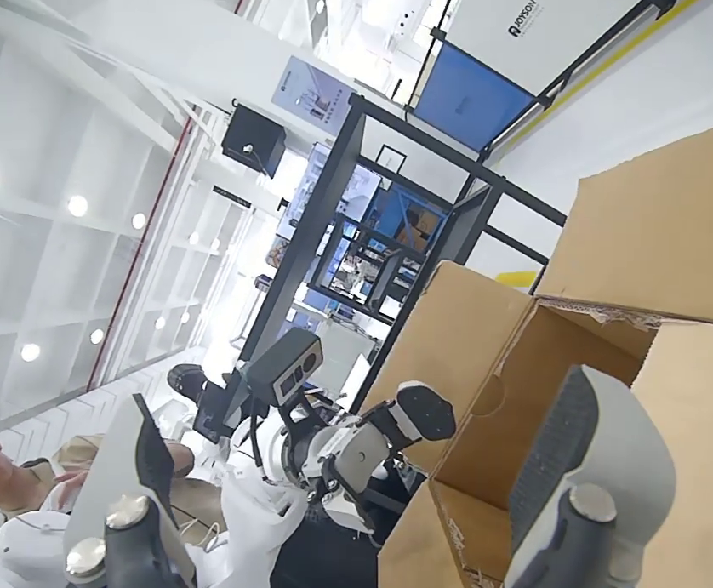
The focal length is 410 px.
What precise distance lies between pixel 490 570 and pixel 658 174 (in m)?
0.331

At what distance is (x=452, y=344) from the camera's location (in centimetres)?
46.5

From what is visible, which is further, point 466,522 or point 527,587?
point 466,522

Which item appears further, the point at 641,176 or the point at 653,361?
the point at 641,176

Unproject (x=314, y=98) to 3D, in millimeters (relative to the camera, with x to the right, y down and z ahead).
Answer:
(-338, -1486, 3366)

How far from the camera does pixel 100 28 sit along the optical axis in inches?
132.35

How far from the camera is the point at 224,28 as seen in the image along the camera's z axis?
334.2 centimetres

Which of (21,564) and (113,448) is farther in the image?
(21,564)

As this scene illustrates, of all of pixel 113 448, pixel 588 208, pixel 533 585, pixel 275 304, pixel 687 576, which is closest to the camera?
pixel 533 585

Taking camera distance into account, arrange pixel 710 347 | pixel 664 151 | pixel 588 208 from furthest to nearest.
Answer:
1. pixel 588 208
2. pixel 664 151
3. pixel 710 347

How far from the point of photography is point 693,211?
0.813 feet

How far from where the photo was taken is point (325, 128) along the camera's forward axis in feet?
11.145

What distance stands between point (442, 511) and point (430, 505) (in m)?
0.022

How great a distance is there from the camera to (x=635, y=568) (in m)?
0.067

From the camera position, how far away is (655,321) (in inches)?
10.00

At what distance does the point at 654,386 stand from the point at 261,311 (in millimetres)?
762

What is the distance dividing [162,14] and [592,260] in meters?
4.043

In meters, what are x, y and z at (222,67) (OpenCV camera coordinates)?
(-1.049, -1.728, 3.378)

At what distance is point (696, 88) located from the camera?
171.1 cm

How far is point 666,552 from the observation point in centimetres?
16.2

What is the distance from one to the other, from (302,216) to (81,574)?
0.854 metres

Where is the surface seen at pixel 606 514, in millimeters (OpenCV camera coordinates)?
(43, 38, 64)

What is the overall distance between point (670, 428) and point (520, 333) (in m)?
0.234
